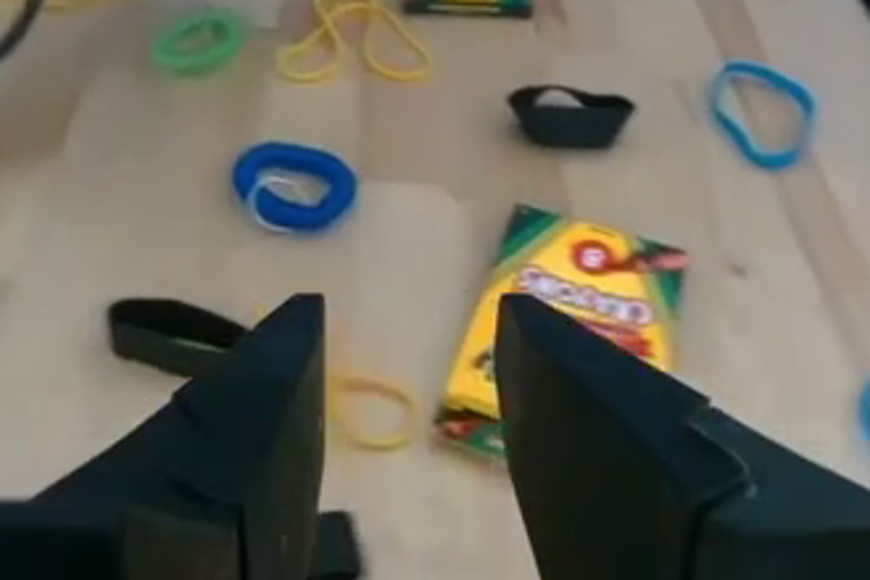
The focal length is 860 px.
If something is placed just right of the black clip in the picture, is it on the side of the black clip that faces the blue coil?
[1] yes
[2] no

2

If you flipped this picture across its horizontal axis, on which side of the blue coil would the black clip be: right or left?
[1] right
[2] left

1

